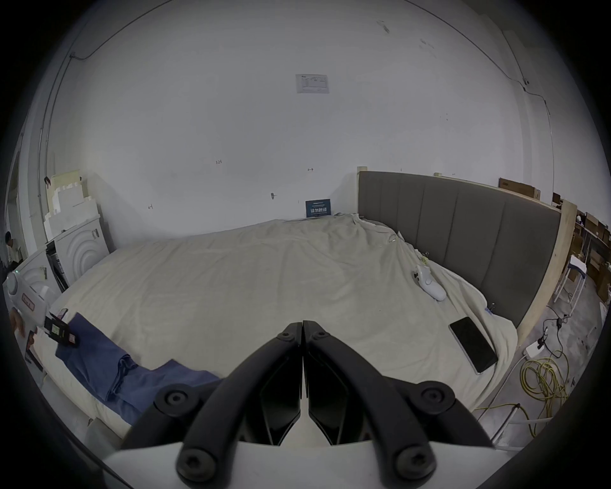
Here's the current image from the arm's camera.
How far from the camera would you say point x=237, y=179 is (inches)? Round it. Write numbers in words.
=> forty-three inches
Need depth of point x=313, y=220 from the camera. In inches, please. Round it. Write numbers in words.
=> forty-five inches
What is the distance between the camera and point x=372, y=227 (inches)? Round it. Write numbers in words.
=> thirty-three inches
